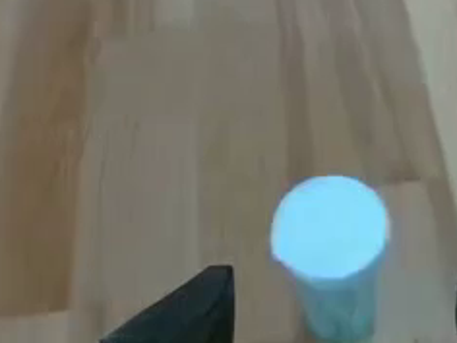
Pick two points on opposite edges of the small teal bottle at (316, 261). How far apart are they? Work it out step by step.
Actual size ~ 2.3 cm
Endpoints: (279, 261), (380, 261)
Size in the image = 380 - 279 = 101 px
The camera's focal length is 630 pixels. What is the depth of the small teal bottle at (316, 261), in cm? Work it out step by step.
Distance = focal length * actual size / size in the image = 630 * 2.3 / 101 = 14.3 cm
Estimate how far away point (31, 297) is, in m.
0.207
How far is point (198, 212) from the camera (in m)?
0.217
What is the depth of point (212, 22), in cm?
26.0
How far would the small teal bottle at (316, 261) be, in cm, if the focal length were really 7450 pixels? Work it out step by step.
Distance = focal length * actual size / size in the image = 7450 * 2.3 / 101 = 169.7 cm
